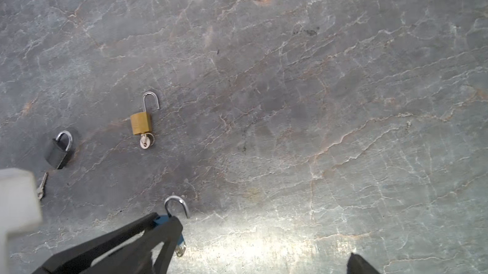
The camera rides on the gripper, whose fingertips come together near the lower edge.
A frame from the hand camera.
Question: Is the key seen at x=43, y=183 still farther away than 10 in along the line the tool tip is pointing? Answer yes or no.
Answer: No.

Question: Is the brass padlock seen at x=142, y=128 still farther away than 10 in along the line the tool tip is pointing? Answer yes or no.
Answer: No.

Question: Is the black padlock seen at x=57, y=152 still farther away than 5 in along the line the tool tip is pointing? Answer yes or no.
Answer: Yes.

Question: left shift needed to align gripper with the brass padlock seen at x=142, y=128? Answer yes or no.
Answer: Yes.

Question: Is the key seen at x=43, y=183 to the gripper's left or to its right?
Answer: Left.

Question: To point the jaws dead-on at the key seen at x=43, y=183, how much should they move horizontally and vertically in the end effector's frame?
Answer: 30.5 cm left; 9.7 cm down.

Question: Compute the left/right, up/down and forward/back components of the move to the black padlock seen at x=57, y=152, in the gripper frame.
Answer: 26.6 cm left; 4.9 cm down; 19.8 cm forward.

